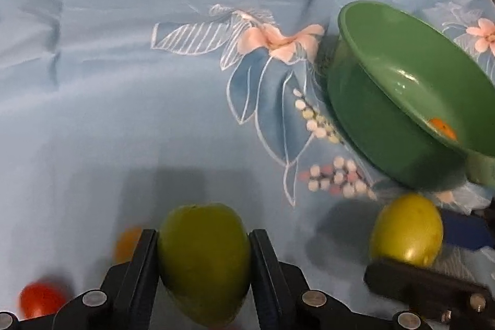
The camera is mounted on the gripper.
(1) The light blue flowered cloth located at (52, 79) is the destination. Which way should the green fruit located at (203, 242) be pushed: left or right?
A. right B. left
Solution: B. left
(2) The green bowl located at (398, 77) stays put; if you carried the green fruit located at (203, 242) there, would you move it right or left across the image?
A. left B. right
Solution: B. right
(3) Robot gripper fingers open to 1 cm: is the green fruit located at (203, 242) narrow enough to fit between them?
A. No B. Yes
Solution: A. No
